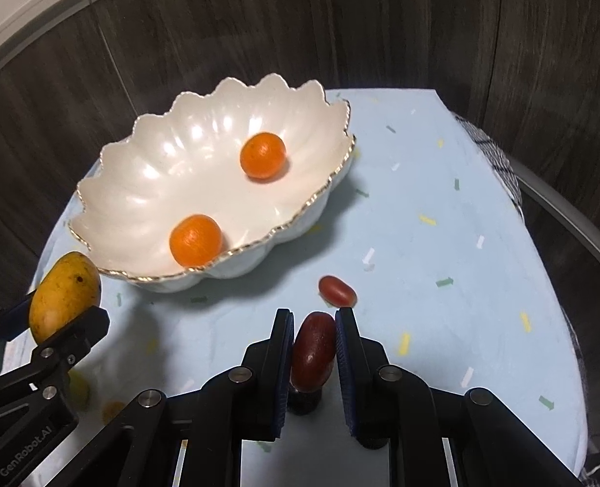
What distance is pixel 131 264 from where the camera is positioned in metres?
0.23

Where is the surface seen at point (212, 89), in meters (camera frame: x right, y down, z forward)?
(-0.174, -0.297, 0.511)

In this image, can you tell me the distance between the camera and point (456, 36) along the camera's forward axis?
0.981 feet

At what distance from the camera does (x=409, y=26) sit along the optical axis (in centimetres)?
35.7

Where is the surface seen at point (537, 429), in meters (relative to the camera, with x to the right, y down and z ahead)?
(0.152, 0.123, 0.120)

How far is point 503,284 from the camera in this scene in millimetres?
188

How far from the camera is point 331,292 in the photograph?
20.6cm

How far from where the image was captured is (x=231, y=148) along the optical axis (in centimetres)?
33.9

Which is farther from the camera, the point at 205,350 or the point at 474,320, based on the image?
the point at 205,350

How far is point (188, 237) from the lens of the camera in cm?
21.8

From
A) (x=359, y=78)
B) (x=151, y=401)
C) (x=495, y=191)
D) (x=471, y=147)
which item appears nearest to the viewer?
(x=151, y=401)

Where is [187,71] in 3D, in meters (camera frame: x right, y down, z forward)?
(-0.211, -0.315, 0.460)

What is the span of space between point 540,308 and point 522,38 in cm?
30.4

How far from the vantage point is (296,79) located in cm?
58.2

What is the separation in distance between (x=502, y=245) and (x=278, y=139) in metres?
0.22

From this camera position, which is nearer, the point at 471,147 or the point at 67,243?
the point at 471,147

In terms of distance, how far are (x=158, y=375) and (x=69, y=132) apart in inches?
19.17

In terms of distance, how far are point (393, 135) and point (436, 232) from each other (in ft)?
0.48

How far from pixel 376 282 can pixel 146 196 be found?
264 mm

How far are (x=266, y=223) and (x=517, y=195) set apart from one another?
25.2 cm

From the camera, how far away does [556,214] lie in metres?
0.30

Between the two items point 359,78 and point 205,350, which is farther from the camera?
point 359,78

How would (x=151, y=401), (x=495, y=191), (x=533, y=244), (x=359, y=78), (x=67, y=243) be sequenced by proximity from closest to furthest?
(x=151, y=401) < (x=533, y=244) < (x=495, y=191) < (x=67, y=243) < (x=359, y=78)
